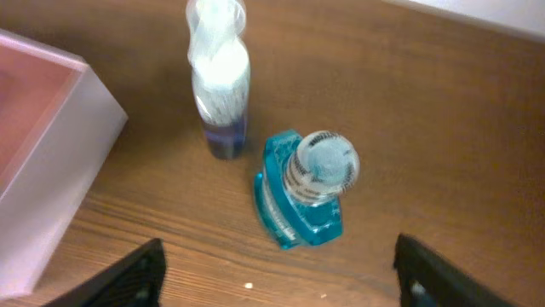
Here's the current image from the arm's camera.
With the gripper as reference, the bottle at (311, 165) sits to the right.
Along where the gripper points, the separation between its tips and the bottle at (311, 165) is 43 mm.
